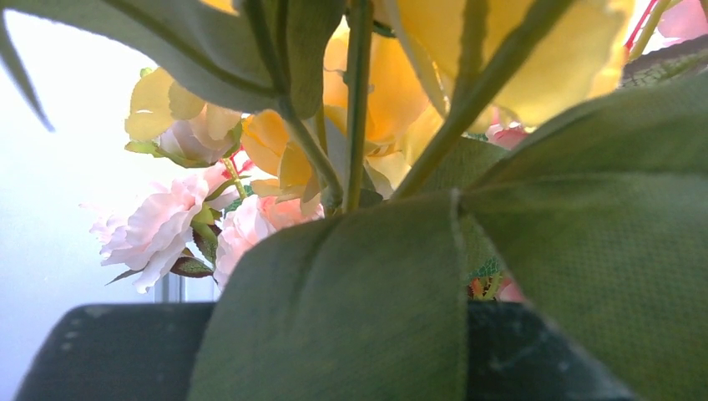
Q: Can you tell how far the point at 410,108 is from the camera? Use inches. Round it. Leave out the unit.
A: 4
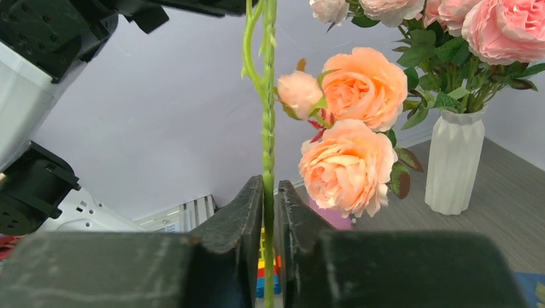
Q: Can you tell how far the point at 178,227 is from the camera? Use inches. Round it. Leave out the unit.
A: 29
